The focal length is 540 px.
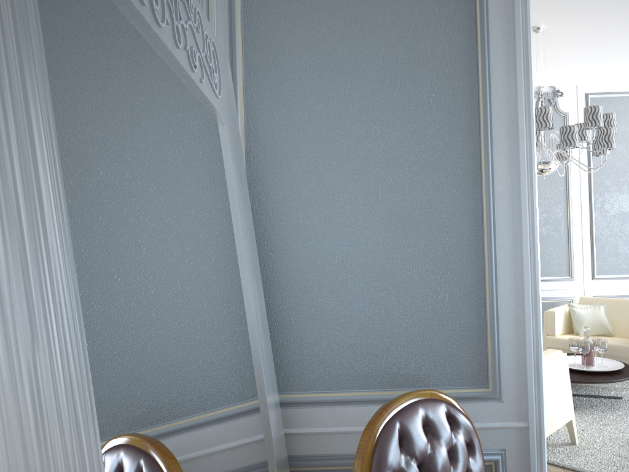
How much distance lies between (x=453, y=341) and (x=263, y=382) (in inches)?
25.5

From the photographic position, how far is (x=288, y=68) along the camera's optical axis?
172cm

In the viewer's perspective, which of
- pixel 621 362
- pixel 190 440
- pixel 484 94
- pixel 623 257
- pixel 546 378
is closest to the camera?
pixel 190 440

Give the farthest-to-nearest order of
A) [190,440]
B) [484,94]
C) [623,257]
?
[623,257]
[484,94]
[190,440]

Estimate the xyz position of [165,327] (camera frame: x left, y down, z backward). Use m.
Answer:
(0.18, 0.12, -0.66)

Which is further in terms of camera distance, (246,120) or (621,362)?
(621,362)

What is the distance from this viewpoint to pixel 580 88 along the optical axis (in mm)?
5375

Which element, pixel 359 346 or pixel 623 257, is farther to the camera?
pixel 623 257

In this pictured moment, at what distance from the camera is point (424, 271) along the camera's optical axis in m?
1.71

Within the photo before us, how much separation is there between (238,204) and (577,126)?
290cm

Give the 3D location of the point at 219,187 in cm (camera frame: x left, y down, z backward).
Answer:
(21, -9, -122)

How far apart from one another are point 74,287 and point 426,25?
1.58 m

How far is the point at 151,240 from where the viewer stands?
652 millimetres

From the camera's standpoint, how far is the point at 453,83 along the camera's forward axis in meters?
1.72

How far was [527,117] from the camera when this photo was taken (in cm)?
173

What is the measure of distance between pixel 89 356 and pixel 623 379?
4059mm

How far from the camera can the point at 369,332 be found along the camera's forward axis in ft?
5.62

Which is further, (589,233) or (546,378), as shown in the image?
(589,233)

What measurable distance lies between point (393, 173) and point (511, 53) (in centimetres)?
53

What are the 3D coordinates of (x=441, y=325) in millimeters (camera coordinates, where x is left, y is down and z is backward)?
(-399, 311, -1712)

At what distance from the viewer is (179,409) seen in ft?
2.18

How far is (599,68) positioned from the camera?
5103 mm

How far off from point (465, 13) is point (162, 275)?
4.74ft
